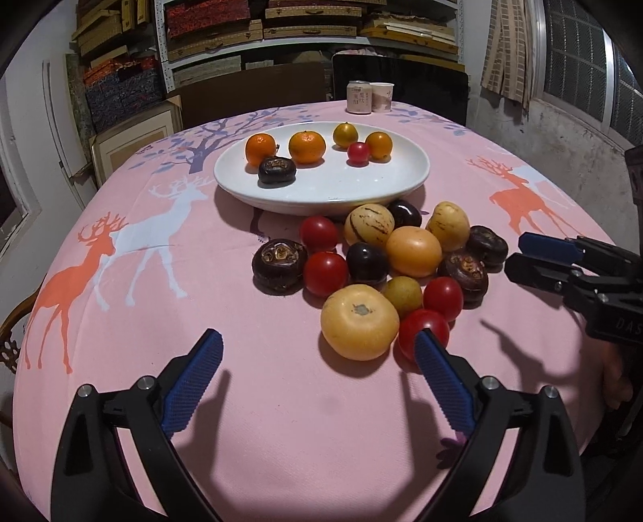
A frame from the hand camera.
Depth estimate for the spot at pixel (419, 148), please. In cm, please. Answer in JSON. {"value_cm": 27.3}
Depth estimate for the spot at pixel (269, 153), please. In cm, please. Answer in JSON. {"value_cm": 28.2}
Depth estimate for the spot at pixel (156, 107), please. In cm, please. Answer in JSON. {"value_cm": 94.9}
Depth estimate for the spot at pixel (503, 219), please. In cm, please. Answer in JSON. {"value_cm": 22.9}
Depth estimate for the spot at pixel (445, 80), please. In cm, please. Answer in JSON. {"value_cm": 112.8}
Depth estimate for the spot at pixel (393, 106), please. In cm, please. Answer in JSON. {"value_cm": 61.4}
